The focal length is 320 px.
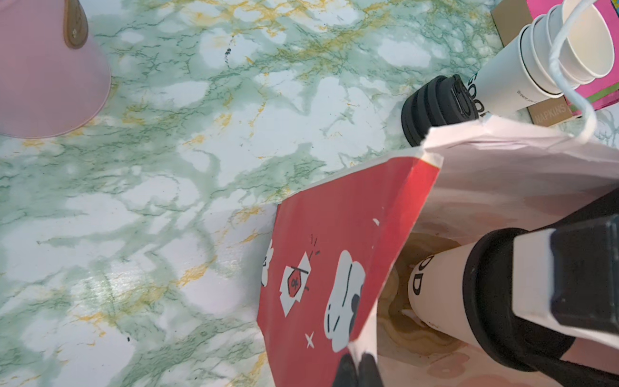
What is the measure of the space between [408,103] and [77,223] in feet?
1.162

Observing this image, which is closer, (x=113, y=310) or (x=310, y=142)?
(x=113, y=310)

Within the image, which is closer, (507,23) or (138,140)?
(138,140)

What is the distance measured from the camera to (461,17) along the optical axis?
46.3 cm

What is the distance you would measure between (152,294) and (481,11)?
0.574 meters

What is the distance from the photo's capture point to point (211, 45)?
1.147 feet

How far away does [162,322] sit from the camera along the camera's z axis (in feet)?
0.973

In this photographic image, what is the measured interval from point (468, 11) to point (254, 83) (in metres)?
0.366

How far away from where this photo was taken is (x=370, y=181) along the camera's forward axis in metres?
0.117

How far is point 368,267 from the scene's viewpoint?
0.319 feet

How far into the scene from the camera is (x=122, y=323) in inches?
11.40

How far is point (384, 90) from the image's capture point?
15.81 inches

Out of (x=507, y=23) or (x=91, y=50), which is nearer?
(x=91, y=50)

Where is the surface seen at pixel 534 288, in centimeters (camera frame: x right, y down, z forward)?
(8.3, 3.3, 10.8)

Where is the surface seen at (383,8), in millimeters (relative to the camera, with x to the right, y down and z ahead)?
(103, -236, 422)

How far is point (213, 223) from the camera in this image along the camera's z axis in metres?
0.321

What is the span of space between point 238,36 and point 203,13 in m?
0.040
